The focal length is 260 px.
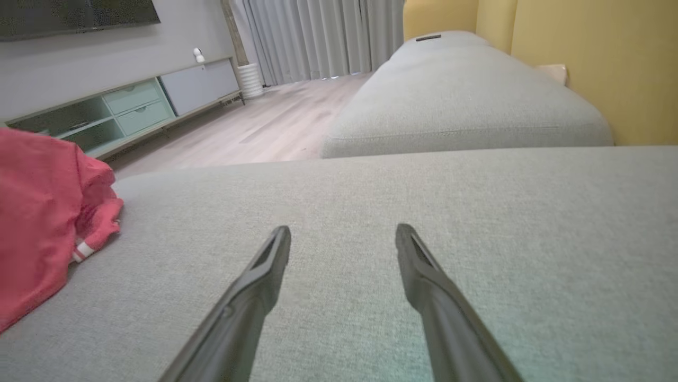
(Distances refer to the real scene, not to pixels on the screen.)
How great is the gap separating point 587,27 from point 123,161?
2590mm

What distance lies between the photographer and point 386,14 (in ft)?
9.82

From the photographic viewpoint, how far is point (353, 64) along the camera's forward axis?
3.40 metres

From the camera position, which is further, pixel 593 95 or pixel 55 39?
pixel 55 39

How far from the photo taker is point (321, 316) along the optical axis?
15.3 centimetres

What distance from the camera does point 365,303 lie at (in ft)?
0.51

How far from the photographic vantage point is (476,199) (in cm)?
21.7

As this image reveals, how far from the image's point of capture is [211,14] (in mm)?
2855

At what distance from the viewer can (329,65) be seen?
3479mm

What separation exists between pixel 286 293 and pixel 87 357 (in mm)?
137

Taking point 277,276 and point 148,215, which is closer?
point 277,276

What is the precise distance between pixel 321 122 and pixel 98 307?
5.900ft

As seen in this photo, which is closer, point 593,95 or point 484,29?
point 593,95

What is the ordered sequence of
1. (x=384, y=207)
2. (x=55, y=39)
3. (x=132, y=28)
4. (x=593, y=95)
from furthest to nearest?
(x=132, y=28) > (x=55, y=39) > (x=593, y=95) > (x=384, y=207)

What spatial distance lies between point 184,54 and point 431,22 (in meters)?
2.39

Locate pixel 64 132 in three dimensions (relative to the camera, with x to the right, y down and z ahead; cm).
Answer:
(-164.2, -47.8, 148.0)

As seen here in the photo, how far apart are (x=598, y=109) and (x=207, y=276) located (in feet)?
2.44

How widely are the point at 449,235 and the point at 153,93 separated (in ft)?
8.14

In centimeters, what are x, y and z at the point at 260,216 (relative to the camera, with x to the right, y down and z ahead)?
(-7.7, 0.4, 25.4)

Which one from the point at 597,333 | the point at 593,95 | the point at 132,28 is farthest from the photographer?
the point at 132,28

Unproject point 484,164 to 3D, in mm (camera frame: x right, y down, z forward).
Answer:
(154, -51, 275)

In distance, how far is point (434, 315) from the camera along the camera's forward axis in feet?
0.23

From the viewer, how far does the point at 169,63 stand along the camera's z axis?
7.941 feet
